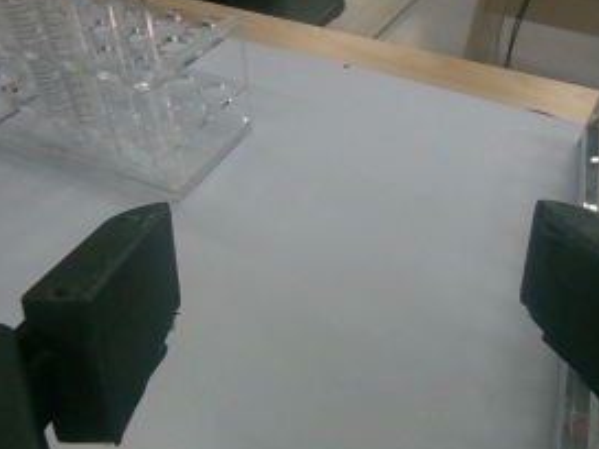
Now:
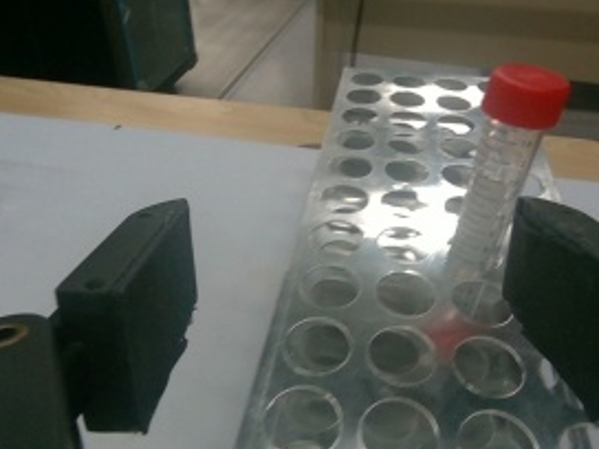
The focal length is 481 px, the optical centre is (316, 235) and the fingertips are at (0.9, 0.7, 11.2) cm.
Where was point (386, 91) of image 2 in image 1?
out of view
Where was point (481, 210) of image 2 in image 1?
out of view
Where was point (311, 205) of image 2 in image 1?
out of view
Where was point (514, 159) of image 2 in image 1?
out of view
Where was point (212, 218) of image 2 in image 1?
[452, 170]
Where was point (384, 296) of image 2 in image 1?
out of view
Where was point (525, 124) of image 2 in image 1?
out of view
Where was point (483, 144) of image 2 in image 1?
out of view
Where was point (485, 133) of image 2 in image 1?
out of view
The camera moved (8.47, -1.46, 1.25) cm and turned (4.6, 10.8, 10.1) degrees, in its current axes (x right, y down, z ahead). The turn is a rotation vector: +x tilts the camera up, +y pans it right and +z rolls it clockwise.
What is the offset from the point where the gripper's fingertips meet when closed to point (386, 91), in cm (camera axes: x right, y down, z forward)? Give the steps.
Same point in image 1: out of view, so can't triangulate
Depth by eye: about 26.4 cm
Right of the camera = (x - centre x) * depth / focal length = (386 - 316) * 26.4 / 481 = 3.8 cm
Down from the camera = (y - centre y) * depth / focal length = (91 - 235) * 26.4 / 481 = -7.9 cm
From the fingertips = (right, down, depth) - fingertips = (3.8, -7.9, 26.4) - (0.9, 0.7, 11.2) = (2.9, -8.6, 15.2) cm
Between the fingers? no
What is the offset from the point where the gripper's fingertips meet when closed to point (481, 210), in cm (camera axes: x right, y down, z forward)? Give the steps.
Same point in image 1: out of view, so can't triangulate
Depth by eye: about 15.0 cm
Right of the camera = (x - centre x) * depth / focal length = (481 - 316) * 15.0 / 481 = 5.1 cm
Down from the camera = (y - centre y) * depth / focal length = (210 - 235) * 15.0 / 481 = -0.8 cm
From the fingertips = (right, down, depth) - fingertips = (5.1, -0.8, 15.0) - (0.9, 0.7, 11.2) = (4.2, -1.5, 3.8) cm
Between the fingers? no
